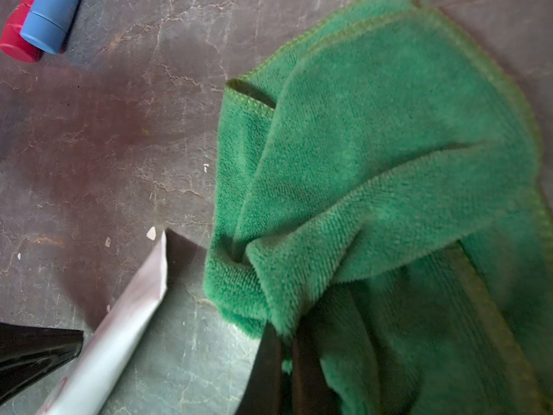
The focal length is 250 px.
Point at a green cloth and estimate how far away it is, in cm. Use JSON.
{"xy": [381, 162], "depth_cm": 10.1}
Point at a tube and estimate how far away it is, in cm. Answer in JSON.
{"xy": [116, 338], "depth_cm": 14.0}
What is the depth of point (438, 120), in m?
0.095
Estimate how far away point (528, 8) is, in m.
0.097
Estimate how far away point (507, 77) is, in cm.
8.9
